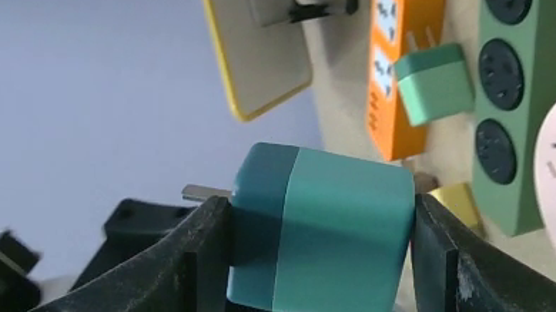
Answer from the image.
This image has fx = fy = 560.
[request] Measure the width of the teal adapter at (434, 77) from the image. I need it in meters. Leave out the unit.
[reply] 0.045
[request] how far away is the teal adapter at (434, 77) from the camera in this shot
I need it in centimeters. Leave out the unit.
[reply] 35.5
